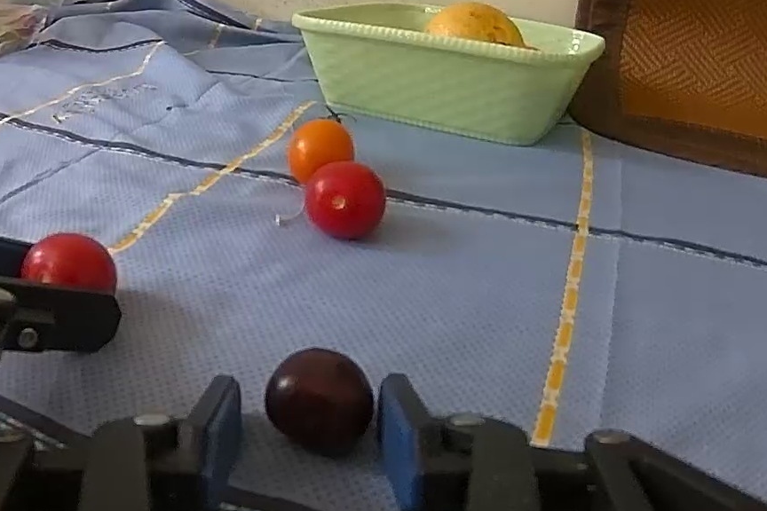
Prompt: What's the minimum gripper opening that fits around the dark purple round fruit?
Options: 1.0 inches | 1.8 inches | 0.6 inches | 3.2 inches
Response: 1.0 inches

